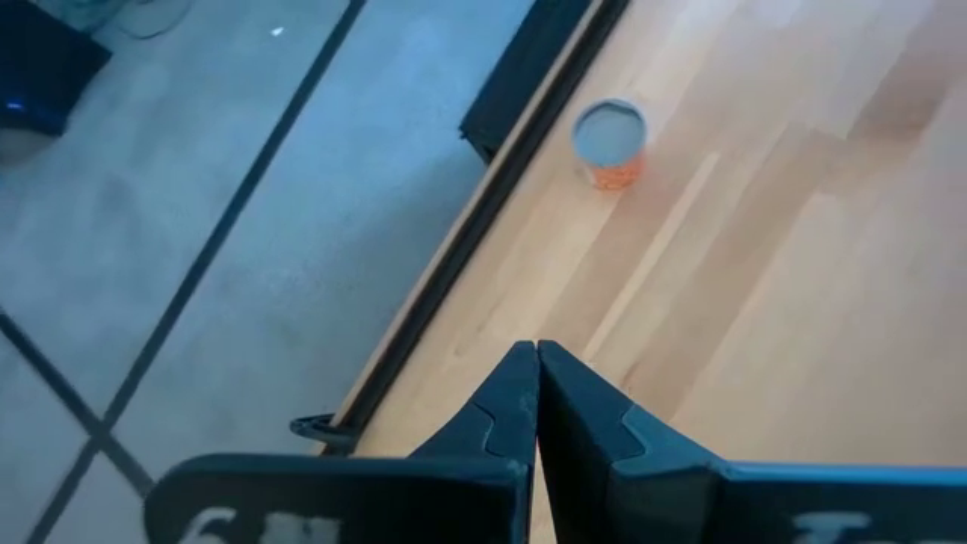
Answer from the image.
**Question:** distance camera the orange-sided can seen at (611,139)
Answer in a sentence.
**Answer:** The camera is separated from the orange-sided can seen at (611,139) by 43.2cm.

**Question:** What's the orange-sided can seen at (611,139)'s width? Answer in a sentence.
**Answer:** The true width of the orange-sided can seen at (611,139) is 6.1cm.

